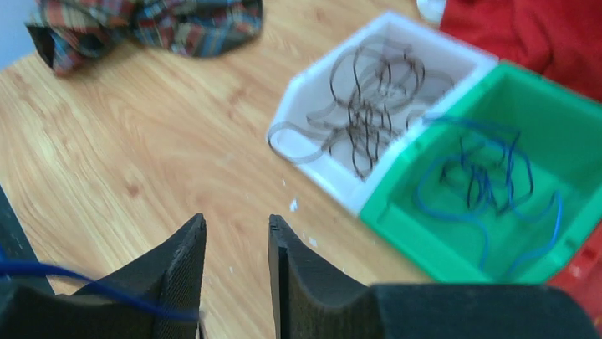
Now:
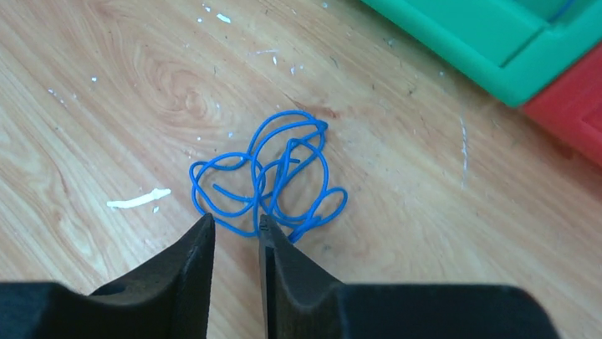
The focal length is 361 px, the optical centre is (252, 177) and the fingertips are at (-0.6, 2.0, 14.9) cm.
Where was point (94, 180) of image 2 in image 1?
[226, 336]
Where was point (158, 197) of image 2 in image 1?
out of view
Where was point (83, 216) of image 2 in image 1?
out of view
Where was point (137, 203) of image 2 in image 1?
out of view
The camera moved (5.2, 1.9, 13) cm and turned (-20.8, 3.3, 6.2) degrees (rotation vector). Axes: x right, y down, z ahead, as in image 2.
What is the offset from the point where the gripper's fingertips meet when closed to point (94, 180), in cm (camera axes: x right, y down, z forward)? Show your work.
Same point in image 1: (226, 336)
Lens distortion: small
Corrected for the turn = (226, 336) rotated by (20.8, -3.3, -6.2) degrees = (217, 199)
Parallax in x = 217 − 94 = 123 px
Pixels from centre = 217 − 252 = -35 px
Depth = (focal length × move right − pixels from centre × move ahead) / parallax = (361 × 5.2 − (-35) × 13) / 123 = (1877.2 − (-455)) / 123 = 2332.2 / 123 = 19.0 cm
Right of the camera = (x − centre x) × depth / focal length = (94 − 252) × 19.0 / 361 = -8.3 cm
Down from the camera = (y − centre y) × depth / focal length = (180 − 177) × 19.0 / 361 = 0.2 cm
From the fingertips = (right, down, depth) − fingertips = (-8.3, 0.2, 19.0) − (-0.6, 2.0, 14.9) = (-7.7, -1.8, 4.1) cm
Is that point where the fingertips would close? no
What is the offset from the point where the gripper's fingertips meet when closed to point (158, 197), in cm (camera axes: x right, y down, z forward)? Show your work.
Same point in image 1: out of view, so can't triangulate
Depth ≈ 18.2 cm
Right of the camera = (x − centre x) × depth / focal length = (158 − 252) × 18.2 / 361 = -4.7 cm
Down from the camera = (y − centre y) × depth / focal length = (197 − 177) × 18.2 / 361 = 1.0 cm
From the fingertips = (right, down, depth) − fingertips = (-4.7, 1.0, 18.2) − (-0.6, 2.0, 14.9) = (-4.1, -1.0, 3.3) cm
Is that point where the fingertips would close? no
